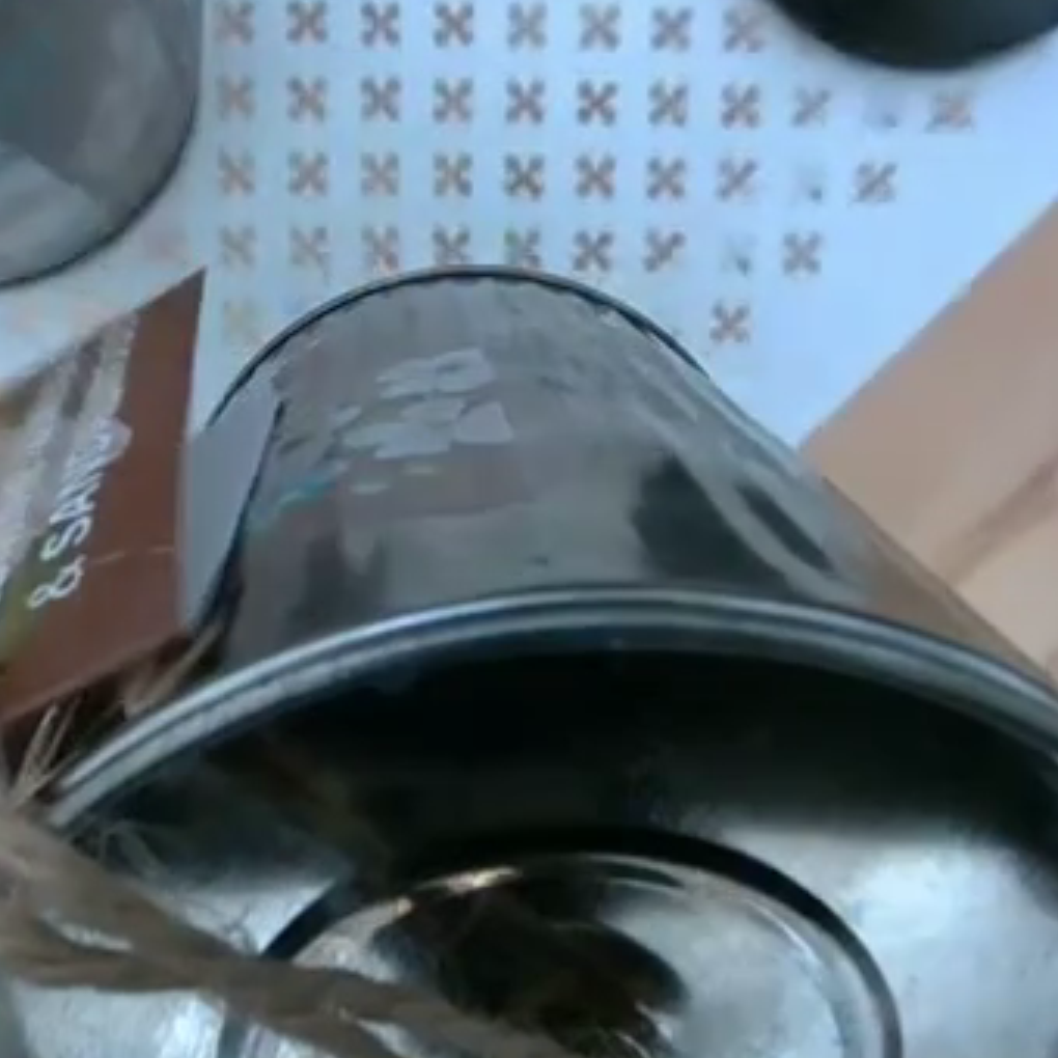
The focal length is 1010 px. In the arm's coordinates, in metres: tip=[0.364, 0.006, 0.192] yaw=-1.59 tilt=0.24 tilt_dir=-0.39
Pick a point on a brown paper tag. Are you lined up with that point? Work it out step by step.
Brown paper tag: pixel (17, 577)
Where the gripper would land: (474, 700)
Offset right in the image ≈ -0.039 m
Offset up in the image ≈ 0.020 m
Image right, in the arm's axes = (cos(yaw), sin(yaw)) = (cos(-1.59), sin(-1.59)) = (-0.019, -1.000)
Image up, in the arm's axes = (-sin(yaw), cos(yaw)) = (1.000, -0.019)
Move = offset right · image right + offset up · image up = -0.039 · (-0.019, -1.000) + 0.020 · (1.000, -0.019) = (0.021, 0.039) m
Target = tip + move = (0.364, 0.006) + (0.021, 0.039) = (0.385, 0.045) m
Length of the move = √(0.021² + 0.039²) = 0.044 m
Lined up (within 0.02 m)? 0.044 ≥ 0.02, so no
